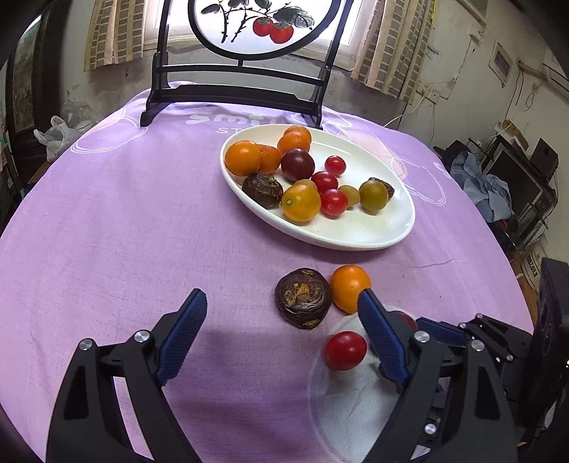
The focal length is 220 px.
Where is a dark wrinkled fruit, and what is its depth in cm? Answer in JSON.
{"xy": [303, 297], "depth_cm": 15.1}
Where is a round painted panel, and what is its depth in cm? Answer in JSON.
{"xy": [245, 89], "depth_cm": 37.3}
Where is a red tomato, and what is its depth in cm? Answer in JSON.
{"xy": [344, 350], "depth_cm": 12.8}
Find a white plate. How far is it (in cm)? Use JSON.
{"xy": [356, 235], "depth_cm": 22.6}
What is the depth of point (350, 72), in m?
0.803
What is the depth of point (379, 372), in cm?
14.0
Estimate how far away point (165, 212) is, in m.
0.197
